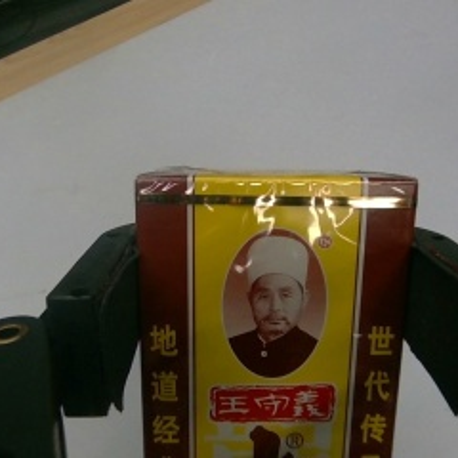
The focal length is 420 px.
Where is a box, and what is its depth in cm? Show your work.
Pixel: (275, 249)
Opposite edges: (142, 312), (401, 312)
Apparent span = 401 - 142 = 259 px
Physical span ≈ 5.3 cm
Depth = focal length * physical span / apparent span = 420 * 5.3 / 259 = 8.6 cm
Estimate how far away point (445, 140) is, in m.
0.272
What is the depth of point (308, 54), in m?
0.331
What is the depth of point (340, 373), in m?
0.086
